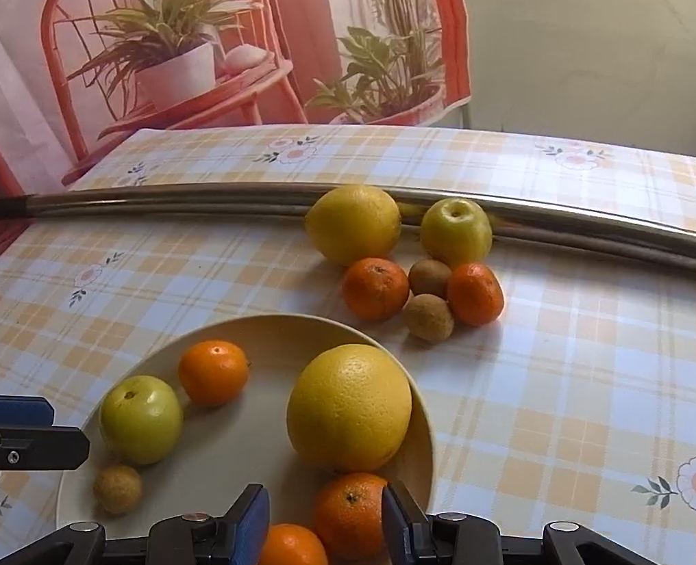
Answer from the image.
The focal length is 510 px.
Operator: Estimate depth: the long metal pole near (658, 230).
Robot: Around 29.2 cm
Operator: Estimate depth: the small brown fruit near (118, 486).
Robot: Around 22.8 cm
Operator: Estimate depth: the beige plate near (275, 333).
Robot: Around 29.1 cm
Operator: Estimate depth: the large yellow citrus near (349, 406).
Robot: Around 20.7 cm
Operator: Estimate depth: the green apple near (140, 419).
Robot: Around 23.6 cm
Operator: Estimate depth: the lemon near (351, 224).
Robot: Around 32.3 cm
